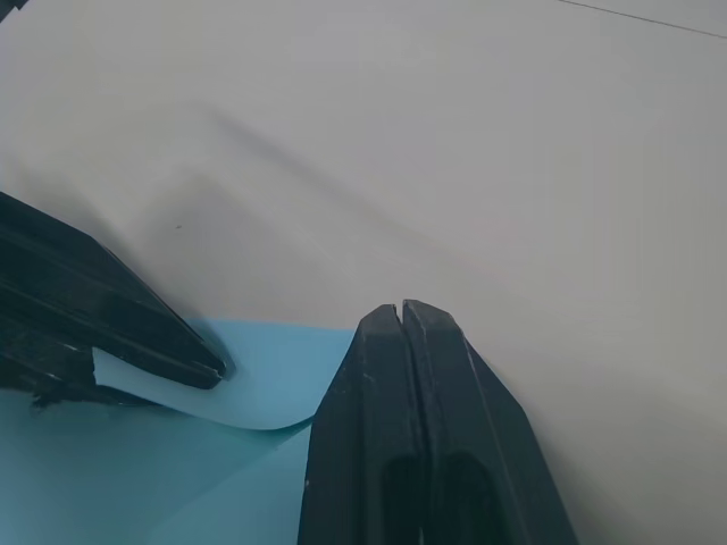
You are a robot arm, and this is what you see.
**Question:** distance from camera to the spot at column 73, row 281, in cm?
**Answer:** Around 8.8cm.

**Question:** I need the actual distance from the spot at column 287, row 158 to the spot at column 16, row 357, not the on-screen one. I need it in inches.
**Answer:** ~3.9in

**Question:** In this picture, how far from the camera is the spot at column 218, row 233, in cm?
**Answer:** It's about 13.8cm away.

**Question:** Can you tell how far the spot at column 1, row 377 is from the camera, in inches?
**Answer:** I'd say 3.4in.

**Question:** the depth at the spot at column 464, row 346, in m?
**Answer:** Depth: 0.073m.

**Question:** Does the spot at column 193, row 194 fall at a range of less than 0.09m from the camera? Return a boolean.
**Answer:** False

